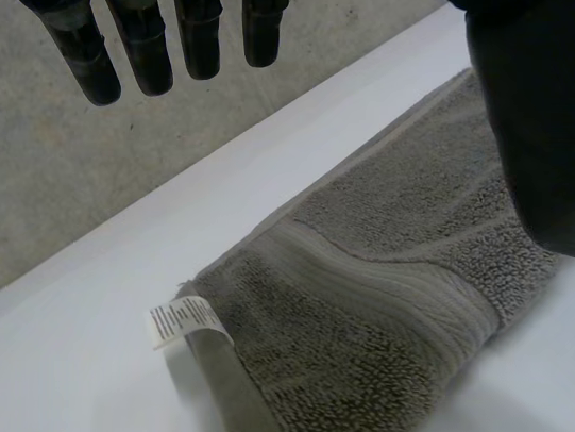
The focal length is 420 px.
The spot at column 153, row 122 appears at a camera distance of 63.5 cm.
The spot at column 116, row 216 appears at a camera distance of 63.5 cm.
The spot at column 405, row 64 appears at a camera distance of 63.4 cm.
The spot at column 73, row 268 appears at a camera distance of 51.8 cm.
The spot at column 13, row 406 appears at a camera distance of 33.3 cm.
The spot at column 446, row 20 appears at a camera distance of 71.6 cm.
